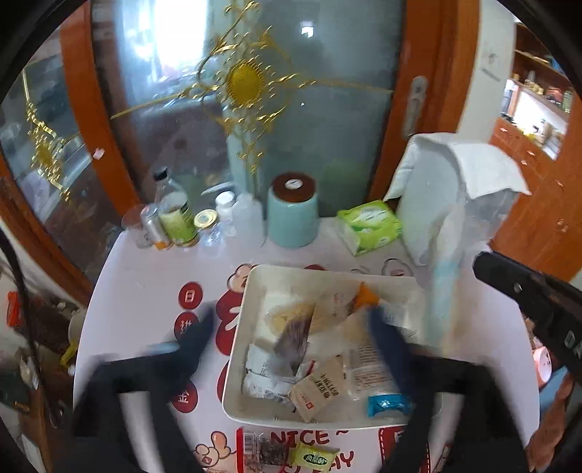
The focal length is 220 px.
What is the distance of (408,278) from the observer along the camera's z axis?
1.135ft

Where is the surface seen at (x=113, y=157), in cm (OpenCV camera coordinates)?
(-39.7, -20.1, 35.8)

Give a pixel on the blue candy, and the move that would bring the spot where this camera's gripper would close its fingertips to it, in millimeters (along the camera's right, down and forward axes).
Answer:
(387, 405), offset (158, 220, 136)

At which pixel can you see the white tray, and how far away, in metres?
[240, 329], 0.302 metres

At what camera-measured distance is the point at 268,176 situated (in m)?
0.50

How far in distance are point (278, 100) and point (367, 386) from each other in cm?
51.8

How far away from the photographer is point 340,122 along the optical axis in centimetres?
40.7

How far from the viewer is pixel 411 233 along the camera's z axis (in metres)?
0.45

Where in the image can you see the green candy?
(315,455)

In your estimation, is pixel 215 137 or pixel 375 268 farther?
pixel 375 268

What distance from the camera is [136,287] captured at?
42.0cm

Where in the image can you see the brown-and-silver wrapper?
[295, 338]

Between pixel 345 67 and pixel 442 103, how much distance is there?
0.23m

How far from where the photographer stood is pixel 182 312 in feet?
1.29

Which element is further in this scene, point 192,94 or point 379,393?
point 192,94

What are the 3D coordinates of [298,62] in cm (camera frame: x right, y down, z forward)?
(1.6, -33.1, 30.2)

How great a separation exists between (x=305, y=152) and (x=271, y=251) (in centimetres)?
23.2

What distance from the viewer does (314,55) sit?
0.29 m

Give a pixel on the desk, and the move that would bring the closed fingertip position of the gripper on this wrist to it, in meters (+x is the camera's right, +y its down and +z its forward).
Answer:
[146, 277], offset (-0.332, 0.036, 0.309)

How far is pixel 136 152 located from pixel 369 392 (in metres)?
0.66

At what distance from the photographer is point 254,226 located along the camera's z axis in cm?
45.7

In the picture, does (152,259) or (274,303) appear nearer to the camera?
(274,303)

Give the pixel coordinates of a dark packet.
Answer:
(260, 449)
